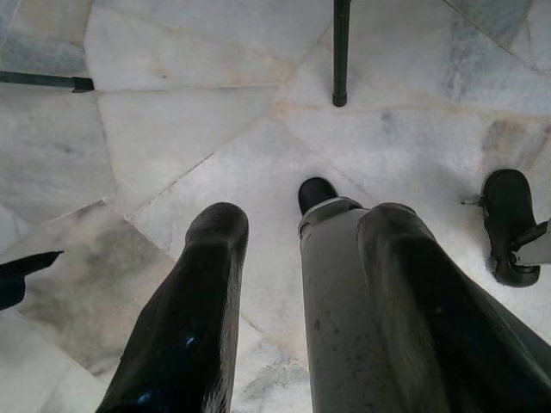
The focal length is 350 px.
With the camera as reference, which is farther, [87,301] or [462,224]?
[87,301]

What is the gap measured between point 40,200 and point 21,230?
0.240 ft

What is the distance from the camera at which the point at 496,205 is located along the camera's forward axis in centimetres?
54.1

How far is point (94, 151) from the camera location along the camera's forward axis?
2.047 ft

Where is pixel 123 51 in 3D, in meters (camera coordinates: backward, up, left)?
(-0.594, 0.277, 0.264)

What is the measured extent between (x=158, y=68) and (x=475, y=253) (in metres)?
0.622

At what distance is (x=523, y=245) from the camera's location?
19.43 inches

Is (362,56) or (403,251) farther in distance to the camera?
(362,56)

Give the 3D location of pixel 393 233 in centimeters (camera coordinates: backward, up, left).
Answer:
(-8.1, -0.5, -2.7)

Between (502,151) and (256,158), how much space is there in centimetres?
40.1

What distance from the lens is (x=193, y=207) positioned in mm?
616

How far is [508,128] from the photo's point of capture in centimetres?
54.9

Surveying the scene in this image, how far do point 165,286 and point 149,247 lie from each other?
0.607 metres

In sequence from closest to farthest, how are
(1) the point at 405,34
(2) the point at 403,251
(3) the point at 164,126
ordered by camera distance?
(2) the point at 403,251 → (1) the point at 405,34 → (3) the point at 164,126

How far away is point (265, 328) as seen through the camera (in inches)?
24.65

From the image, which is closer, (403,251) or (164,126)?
(403,251)

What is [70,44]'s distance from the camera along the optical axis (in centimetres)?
60.4

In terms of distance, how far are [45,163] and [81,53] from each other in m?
0.211

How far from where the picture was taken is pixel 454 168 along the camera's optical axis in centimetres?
56.3

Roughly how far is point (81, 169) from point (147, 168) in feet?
0.423

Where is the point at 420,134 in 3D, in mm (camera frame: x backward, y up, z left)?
(-562, 124, -236)

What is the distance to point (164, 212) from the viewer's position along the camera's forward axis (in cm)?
62.3

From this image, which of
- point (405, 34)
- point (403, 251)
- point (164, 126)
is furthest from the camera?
point (164, 126)
